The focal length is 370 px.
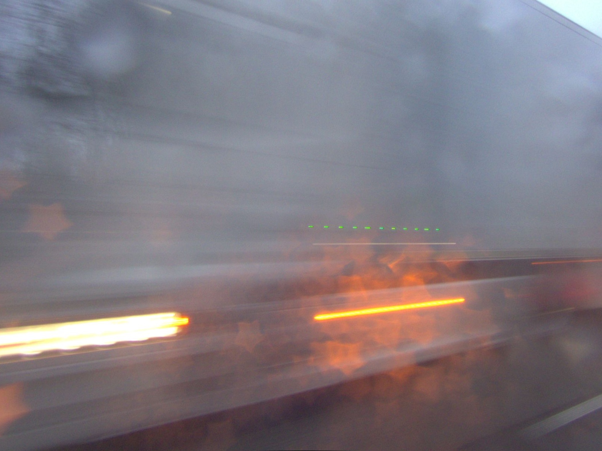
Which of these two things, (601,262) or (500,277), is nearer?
(500,277)

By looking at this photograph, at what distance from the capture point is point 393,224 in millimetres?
3349

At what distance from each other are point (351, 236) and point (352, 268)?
0.88 feet

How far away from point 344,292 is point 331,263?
0.84ft

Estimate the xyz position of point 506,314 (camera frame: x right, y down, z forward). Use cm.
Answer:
(233, 98, 416)

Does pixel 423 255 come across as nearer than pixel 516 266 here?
Yes

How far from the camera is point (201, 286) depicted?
262 centimetres

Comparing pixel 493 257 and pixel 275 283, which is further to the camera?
pixel 493 257

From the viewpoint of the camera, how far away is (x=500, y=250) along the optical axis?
4.07 m

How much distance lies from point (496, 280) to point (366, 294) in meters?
1.86

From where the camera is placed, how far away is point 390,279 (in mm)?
3283

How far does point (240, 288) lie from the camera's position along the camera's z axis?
8.75ft

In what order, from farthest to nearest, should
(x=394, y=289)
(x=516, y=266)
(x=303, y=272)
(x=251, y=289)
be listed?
(x=516, y=266)
(x=394, y=289)
(x=303, y=272)
(x=251, y=289)

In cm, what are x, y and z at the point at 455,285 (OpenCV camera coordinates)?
(158, 59, 378)

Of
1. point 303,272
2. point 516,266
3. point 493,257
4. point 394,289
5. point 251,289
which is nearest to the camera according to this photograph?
point 251,289

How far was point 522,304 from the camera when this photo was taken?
4.33m

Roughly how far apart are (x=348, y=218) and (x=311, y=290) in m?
0.66

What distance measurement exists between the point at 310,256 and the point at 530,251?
2983 millimetres

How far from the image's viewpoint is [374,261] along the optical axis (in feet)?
10.7

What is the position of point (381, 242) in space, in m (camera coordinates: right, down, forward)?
(0.71, 0.15, 3.25)

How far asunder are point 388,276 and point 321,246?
73cm

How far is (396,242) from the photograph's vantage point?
11.0 feet

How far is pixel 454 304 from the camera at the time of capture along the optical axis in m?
3.72
